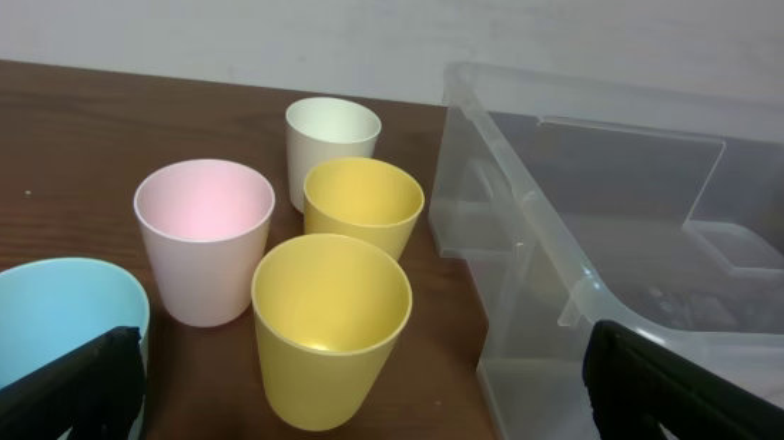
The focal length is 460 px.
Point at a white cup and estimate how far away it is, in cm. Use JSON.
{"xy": [331, 126], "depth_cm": 39.0}
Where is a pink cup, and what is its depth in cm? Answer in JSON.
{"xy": [204, 200], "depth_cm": 29.4}
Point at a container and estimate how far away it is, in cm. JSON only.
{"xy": [619, 195], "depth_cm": 44.5}
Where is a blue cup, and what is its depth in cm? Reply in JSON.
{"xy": [49, 304], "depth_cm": 20.8}
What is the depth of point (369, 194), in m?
0.32
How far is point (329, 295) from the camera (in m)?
0.26
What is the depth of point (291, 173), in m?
0.38
